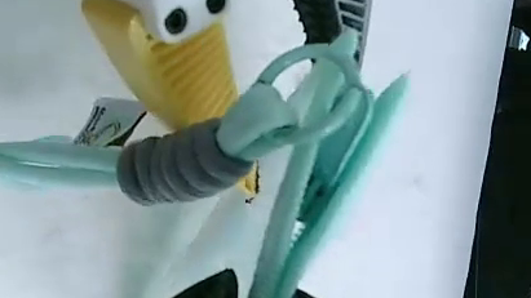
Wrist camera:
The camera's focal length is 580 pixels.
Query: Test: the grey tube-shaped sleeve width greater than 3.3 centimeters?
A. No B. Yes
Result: A
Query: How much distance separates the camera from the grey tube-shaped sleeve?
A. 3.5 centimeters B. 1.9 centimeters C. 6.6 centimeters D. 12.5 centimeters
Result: D
